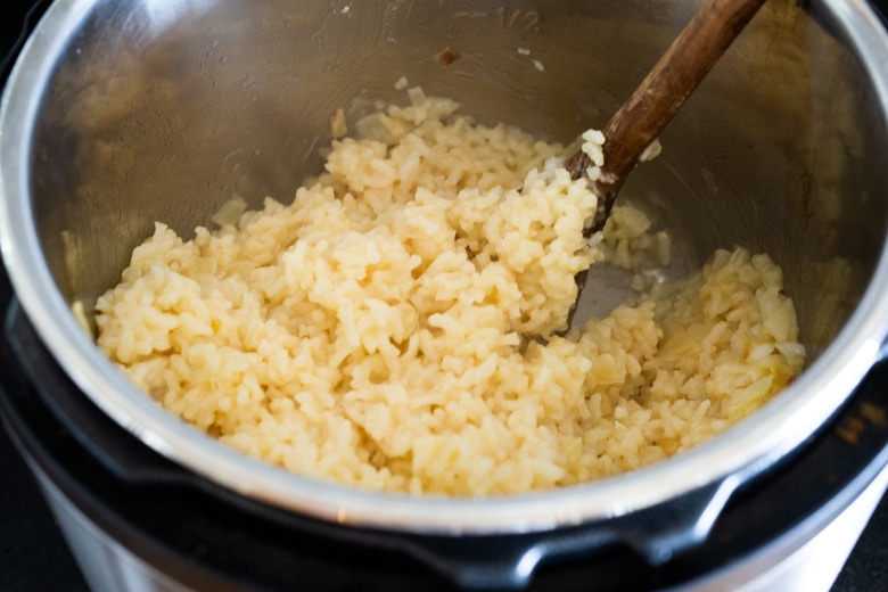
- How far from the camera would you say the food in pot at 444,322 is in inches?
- It's about 15.9 inches away.
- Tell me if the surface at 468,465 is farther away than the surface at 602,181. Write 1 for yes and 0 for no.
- 0
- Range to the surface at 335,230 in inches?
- The depth is 17.1 inches.
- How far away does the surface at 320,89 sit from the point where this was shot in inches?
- 18.3 inches or so.
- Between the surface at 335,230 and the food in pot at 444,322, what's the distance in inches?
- Looks like 2.1 inches.
